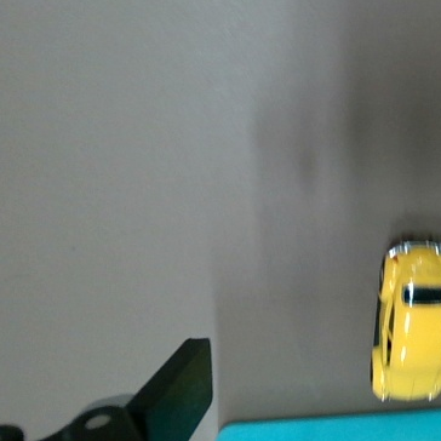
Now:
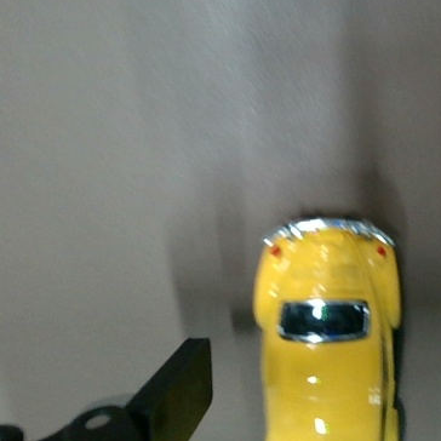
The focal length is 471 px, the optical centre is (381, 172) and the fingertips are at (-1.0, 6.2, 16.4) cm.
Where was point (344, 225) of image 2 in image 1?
[428, 244]
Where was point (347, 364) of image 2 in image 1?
[434, 320]
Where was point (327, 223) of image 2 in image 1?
[420, 243]
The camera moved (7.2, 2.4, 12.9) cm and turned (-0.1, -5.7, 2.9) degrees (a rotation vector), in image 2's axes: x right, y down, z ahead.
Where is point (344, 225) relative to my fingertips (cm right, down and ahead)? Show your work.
In image 1: (428, 244)
Lens distortion: small
Corrected for the turn = (428, 244) rotated by (0.1, 5.7, -2.9) degrees = (480, 241)
Shift in x = 480 − 344 = 136 px
Pixels from centre = 480 − 381 = 99 px
Depth = (focal length × move right − pixels from centre × move ahead) ÷ shift = (471 × 7.2 − 99 × 12.9) ÷ 136 = (3391.2 − 1277.1) ÷ 136 = 2114.1 ÷ 136 = 15.5 cm
Right of the camera = (x − centre x) × depth ÷ focal length = (344 − 381) × 15.5 ÷ 471 = -1.2 cm
Down from the camera = (y − centre y) × depth ÷ focal length = (225 − 172) × 15.5 ÷ 471 = 1.7 cm
Offset = (right, down, depth) − fingertips = (-1.2, 1.7, 15.5) − (-1.0, 6.2, 16.4) = (-0.2, -4.5, -0.9) cm
Between the fingers? no
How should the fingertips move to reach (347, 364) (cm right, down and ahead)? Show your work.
In image 1: (434, 320)
Lens distortion: small
Corrected for the turn = (434, 320) rotated by (0.1, 5.7, -2.9) degrees = (490, 318)
Shift in x = 490 − 347 = 143 px
Pixels from centre = 490 − 381 = 109 px
Depth = (focal length × move right − pixels from centre × move ahead) ÷ shift = (471 × 7.2 − 109 × 12.9) ÷ 143 = (3391.2 − 1406.1) ÷ 143 = 1985.1 ÷ 143 = 13.9 cm
Right of the camera = (x − centre x) × depth ÷ focal length = (347 − 381) × 13.9 ÷ 471 = -1.0 cm
Down from the camera = (y − centre y) × depth ÷ focal length = (364 − 172) × 13.9 ÷ 471 = 5.7 cm
Offset = (right, down, depth) − fingertips = (-1.0, 5.7, 13.9) − (-1.0, 6.2, 16.4) = (0.0, -0.5, -2.5) cm
Between the fingers? maybe
